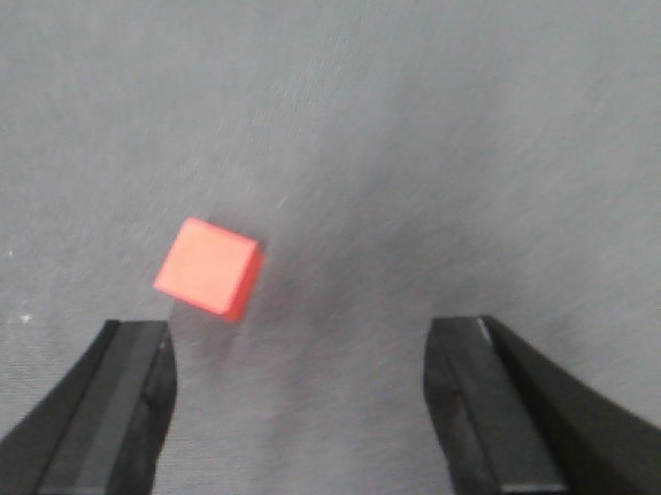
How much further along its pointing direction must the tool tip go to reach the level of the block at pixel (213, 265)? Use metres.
0.129 m
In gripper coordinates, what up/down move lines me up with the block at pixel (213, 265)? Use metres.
Down: 0.049 m
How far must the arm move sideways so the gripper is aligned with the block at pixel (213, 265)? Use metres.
Left: 0.035 m
